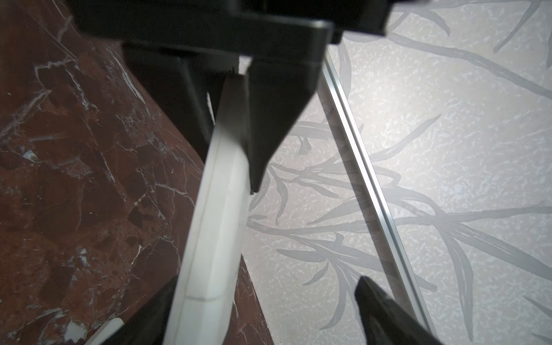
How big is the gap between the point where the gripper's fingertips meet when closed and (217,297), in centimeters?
2.8

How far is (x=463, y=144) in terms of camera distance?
46.7 centimetres

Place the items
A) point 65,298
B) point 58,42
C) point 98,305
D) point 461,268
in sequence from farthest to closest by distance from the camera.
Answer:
1. point 461,268
2. point 58,42
3. point 98,305
4. point 65,298

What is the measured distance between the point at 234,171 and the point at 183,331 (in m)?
0.056

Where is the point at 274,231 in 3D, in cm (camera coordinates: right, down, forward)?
(1.8, 15.5, 56.7)

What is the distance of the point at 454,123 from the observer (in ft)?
1.542

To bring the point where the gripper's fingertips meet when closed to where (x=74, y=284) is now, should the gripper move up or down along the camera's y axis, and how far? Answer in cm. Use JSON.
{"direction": "down", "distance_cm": 5.5}

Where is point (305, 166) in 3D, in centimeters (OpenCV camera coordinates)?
(10.3, -2.0, 54.6)

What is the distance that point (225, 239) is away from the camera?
3.03 inches

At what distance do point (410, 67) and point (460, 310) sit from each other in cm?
57.5

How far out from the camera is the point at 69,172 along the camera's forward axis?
0.230 m

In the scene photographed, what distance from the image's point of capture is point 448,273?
1.576ft

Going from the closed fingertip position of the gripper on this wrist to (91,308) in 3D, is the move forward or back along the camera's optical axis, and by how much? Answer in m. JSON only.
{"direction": "forward", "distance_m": 0.111}

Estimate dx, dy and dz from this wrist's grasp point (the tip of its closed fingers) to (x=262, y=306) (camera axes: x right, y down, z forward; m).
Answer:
(-0.019, 0.317, 0.483)

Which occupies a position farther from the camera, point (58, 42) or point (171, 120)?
point (58, 42)

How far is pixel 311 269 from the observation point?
0.551 meters

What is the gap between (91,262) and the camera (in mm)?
219

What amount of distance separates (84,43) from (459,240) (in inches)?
33.58

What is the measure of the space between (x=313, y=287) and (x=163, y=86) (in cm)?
61.0

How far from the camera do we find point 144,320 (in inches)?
2.64

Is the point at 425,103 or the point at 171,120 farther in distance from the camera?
the point at 425,103

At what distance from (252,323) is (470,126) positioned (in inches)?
27.04

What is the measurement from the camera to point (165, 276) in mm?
300

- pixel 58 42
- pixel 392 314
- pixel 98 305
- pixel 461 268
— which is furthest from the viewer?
pixel 461 268

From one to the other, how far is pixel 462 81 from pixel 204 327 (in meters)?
0.682

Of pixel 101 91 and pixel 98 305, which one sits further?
pixel 101 91

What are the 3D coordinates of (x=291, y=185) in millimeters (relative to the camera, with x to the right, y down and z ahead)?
(66, 32, 555)
